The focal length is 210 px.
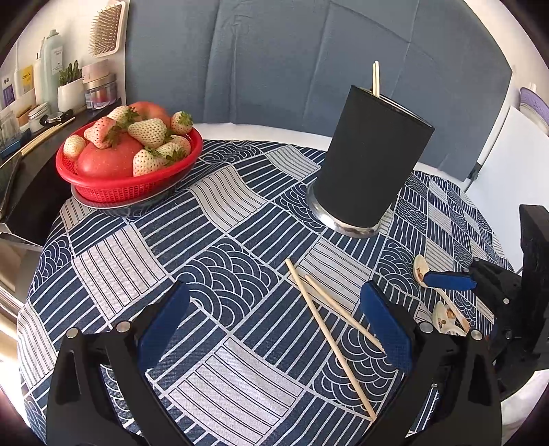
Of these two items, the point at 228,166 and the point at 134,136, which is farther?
the point at 228,166

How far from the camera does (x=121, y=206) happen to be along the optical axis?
0.15m

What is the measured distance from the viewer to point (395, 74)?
332 millimetres

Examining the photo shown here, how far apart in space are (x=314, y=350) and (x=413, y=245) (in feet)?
0.74

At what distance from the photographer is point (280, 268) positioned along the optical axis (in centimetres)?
20.2

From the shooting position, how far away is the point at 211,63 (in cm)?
29.9

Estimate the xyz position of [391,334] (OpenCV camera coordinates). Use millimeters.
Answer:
(51, 48, 72)

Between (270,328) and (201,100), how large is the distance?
0.41 metres

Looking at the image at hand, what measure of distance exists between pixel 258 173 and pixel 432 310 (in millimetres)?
306

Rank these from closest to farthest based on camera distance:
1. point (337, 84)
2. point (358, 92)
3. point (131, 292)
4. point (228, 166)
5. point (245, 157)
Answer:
1. point (131, 292)
2. point (358, 92)
3. point (228, 166)
4. point (245, 157)
5. point (337, 84)

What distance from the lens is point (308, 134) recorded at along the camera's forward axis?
448 mm

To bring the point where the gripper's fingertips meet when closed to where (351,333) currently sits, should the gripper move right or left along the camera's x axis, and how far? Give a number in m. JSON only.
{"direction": "right", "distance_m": 0.072}

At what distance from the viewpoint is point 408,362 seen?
54 mm

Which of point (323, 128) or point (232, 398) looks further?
point (323, 128)

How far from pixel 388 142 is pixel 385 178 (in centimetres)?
4.2

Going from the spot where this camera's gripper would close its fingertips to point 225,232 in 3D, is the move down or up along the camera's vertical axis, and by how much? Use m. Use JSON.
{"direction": "up", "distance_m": 0.026}

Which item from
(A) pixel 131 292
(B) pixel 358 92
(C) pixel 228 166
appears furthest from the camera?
(C) pixel 228 166

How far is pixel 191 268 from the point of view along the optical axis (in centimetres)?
18.0

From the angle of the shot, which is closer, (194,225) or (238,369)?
(238,369)

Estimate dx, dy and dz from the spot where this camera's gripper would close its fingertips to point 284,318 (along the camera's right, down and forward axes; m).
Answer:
(0.009, 0.046, 0.036)

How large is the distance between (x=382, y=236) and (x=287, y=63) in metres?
0.35

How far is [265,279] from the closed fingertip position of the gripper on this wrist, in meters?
0.06

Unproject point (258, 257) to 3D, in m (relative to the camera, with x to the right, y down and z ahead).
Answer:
(-0.015, 0.033, 0.206)

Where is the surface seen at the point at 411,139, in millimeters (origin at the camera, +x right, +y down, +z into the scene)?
(135, -82, 164)

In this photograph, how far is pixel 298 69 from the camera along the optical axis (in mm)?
330

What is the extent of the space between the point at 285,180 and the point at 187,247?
0.563 feet

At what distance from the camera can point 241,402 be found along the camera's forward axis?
11.1 centimetres
